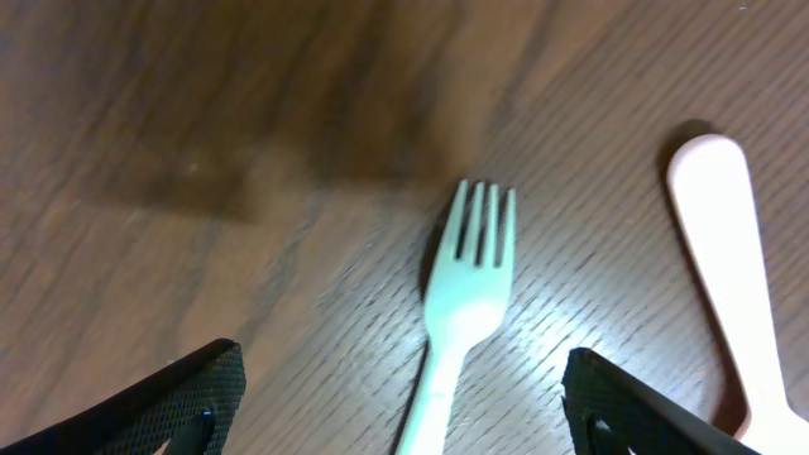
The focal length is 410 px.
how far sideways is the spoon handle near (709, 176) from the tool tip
Right: 0.094m.
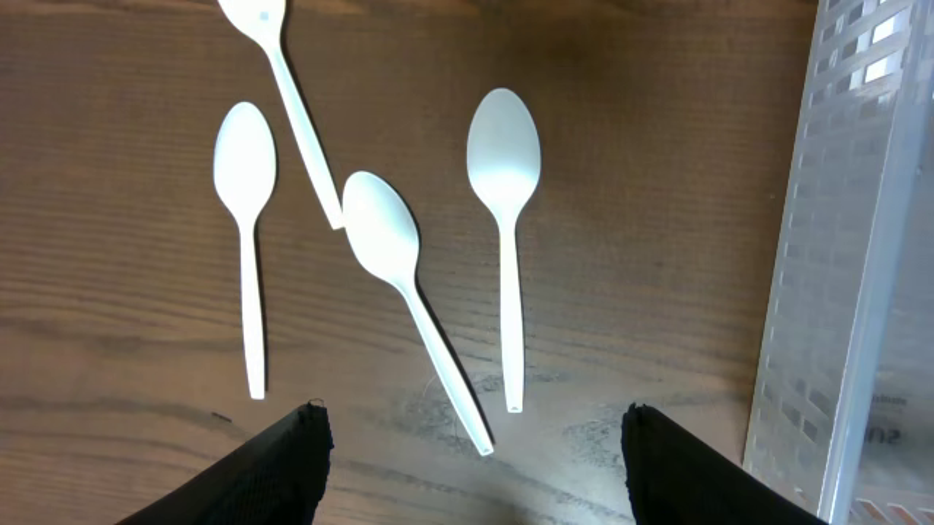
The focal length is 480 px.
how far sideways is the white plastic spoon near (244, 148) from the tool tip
Left: 0.125m.
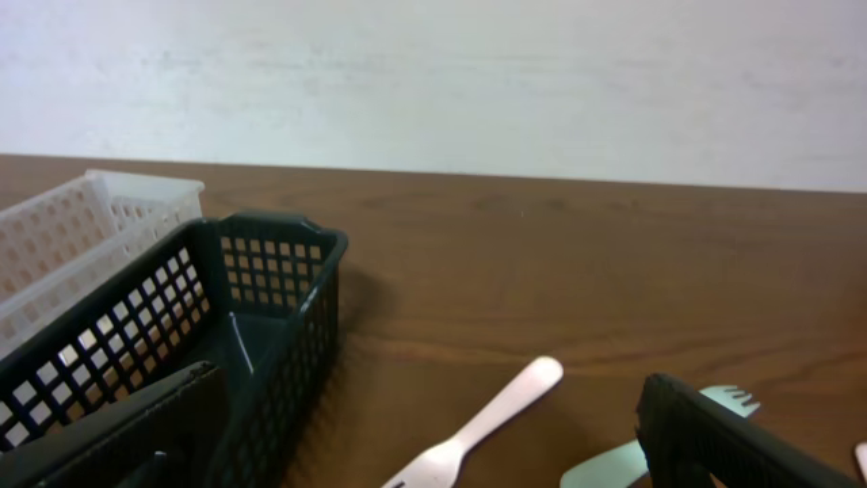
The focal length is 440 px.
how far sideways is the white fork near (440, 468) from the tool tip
Right: 0.006m.
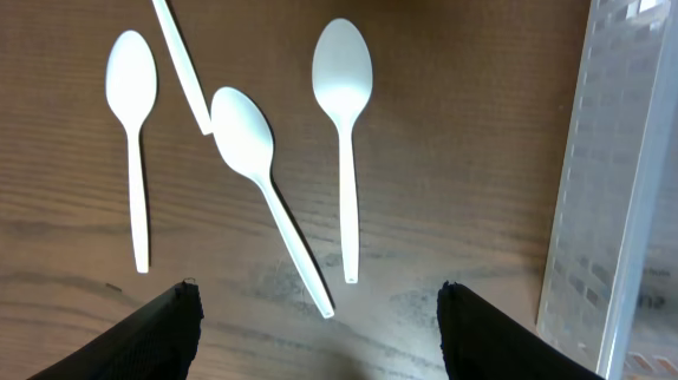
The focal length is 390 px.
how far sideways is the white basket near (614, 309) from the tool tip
Right: 0.122m.
